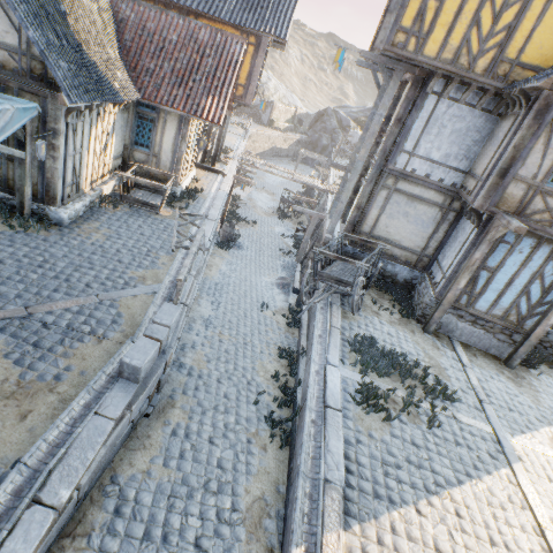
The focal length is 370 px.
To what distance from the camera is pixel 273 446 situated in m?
7.50

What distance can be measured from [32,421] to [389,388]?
7.17m

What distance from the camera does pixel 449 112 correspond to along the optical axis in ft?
38.9

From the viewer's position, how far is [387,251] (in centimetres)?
1395

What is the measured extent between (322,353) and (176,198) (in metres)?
9.02

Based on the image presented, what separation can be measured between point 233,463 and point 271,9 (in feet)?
63.1

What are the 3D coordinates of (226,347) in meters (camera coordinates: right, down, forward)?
(-1.48, 2.06, 10.56)

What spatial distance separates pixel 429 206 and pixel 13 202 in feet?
42.7

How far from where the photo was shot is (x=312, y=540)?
5179 millimetres

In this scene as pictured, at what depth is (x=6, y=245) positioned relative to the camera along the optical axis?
28.1ft

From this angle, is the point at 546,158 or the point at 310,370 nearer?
the point at 310,370

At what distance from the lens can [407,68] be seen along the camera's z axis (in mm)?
11684

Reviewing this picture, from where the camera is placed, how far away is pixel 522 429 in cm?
934

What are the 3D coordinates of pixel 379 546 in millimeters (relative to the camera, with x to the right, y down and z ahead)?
(1494, 3977, 5510)

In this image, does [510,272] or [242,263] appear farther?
[242,263]

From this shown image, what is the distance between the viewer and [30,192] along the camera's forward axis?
964cm

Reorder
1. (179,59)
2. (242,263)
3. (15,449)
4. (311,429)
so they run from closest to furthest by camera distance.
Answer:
1. (15,449)
2. (311,429)
3. (179,59)
4. (242,263)

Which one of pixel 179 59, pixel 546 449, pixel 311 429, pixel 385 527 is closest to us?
pixel 385 527

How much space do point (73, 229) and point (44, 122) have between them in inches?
113

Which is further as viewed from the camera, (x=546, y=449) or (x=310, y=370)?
(x=546, y=449)

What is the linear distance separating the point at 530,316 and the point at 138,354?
11337 mm

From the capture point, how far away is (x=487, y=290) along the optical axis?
1167 cm

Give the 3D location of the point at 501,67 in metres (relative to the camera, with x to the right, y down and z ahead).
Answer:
(6.17, -5.77, 10.75)
